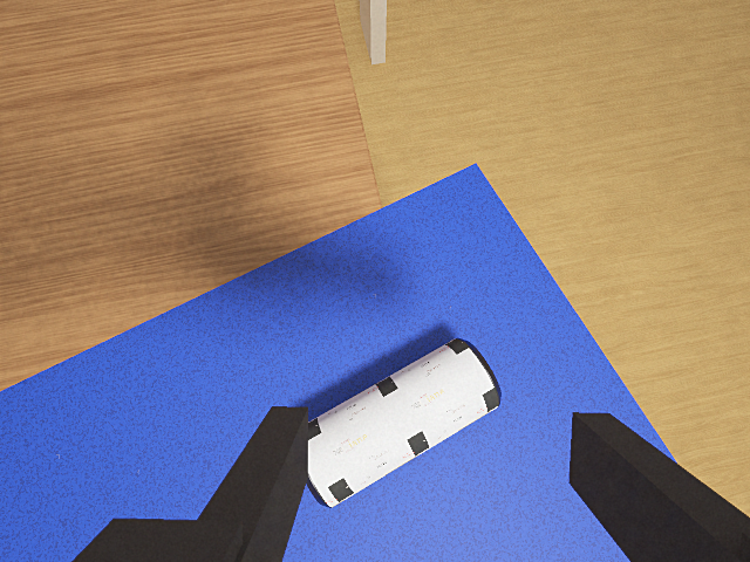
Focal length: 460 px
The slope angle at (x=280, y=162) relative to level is 0°.
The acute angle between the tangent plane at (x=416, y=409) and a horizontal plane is 1°.
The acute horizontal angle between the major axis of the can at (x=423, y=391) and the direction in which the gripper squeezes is 30°.
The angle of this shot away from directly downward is 17°.
